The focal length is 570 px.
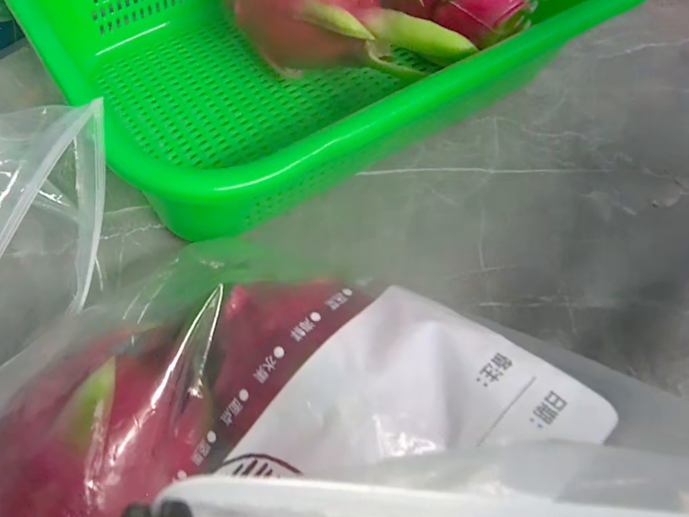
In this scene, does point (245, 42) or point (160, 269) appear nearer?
point (160, 269)

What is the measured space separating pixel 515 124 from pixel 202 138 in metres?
0.225

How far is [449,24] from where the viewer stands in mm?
417

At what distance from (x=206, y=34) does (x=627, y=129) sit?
1.028 feet

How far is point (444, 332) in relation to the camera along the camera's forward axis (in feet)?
0.656

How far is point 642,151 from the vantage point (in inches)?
18.11

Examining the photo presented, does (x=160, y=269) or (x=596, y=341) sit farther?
(x=596, y=341)

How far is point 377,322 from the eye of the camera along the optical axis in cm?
19.9

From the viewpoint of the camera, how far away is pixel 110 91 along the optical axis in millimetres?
396

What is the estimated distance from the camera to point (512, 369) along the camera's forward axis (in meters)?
0.195

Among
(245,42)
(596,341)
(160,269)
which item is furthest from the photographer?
(245,42)

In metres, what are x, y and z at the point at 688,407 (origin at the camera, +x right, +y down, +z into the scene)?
(0.161, 0.067, 0.359)

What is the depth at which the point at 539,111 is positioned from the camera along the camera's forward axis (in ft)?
1.534

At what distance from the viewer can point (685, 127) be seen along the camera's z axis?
1.579 ft

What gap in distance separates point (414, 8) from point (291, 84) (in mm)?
96

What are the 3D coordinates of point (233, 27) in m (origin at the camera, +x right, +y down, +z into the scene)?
(-0.093, -0.182, 0.459)

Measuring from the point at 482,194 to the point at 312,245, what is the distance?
0.395 feet

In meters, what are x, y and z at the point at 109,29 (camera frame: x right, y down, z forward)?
(-0.186, -0.172, 0.410)

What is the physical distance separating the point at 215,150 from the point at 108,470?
254 millimetres

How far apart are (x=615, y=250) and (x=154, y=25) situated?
355mm

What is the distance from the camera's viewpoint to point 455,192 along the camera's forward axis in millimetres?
409

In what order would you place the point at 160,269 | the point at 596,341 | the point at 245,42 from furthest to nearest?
1. the point at 245,42
2. the point at 596,341
3. the point at 160,269
